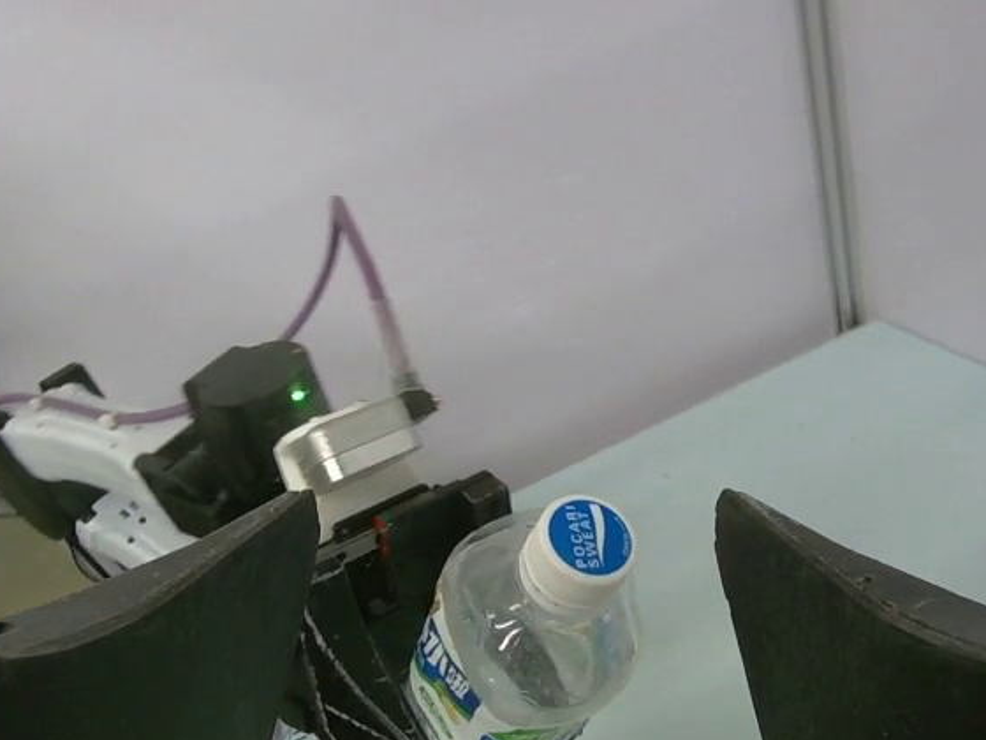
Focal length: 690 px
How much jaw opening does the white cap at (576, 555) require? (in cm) 2.9 cm
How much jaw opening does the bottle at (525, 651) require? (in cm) 7.1 cm
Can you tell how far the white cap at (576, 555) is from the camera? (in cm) 19.7 cm
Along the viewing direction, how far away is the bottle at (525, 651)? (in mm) 219 mm
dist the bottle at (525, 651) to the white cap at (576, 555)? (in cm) 4.3 cm
